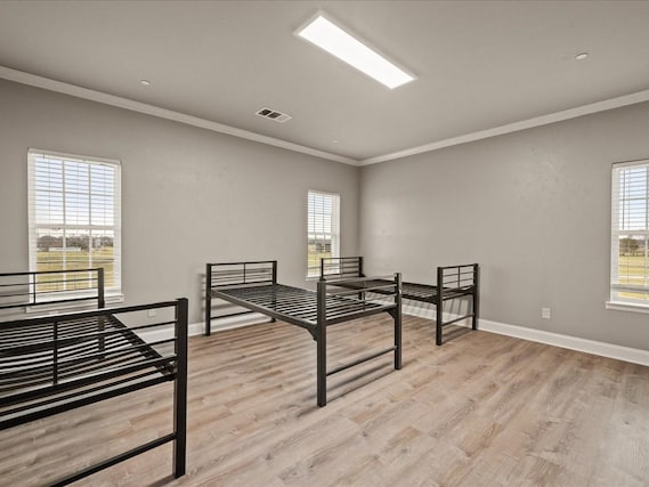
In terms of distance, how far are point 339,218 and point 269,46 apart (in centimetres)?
356

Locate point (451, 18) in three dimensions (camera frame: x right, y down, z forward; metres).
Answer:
(0.84, -1.49, 2.21)

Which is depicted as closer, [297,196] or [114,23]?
[114,23]

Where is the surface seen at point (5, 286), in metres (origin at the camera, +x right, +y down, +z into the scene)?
(-2.84, 0.39, 3.01)

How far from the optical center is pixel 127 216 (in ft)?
12.0

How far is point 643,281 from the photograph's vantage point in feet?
10.9

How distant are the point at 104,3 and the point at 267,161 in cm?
279

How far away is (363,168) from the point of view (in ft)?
20.1

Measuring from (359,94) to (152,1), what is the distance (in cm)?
190

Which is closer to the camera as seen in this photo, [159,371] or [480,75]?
[159,371]

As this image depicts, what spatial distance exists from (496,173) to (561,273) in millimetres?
1443

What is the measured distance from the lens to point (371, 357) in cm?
296

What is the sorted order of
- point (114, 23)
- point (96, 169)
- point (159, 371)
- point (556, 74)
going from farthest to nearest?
point (96, 169) → point (556, 74) → point (114, 23) → point (159, 371)

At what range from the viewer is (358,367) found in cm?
316

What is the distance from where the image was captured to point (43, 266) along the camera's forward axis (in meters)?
3.22

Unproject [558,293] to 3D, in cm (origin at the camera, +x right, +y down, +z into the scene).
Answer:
(271, 58, 382)

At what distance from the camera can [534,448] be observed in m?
1.98

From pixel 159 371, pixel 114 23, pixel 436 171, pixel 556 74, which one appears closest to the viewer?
pixel 159 371

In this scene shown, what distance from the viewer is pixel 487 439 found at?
2.07m

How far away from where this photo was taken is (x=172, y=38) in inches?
97.7

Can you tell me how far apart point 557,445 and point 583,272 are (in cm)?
236

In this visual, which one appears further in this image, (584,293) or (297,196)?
(297,196)

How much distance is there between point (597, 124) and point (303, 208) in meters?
3.75
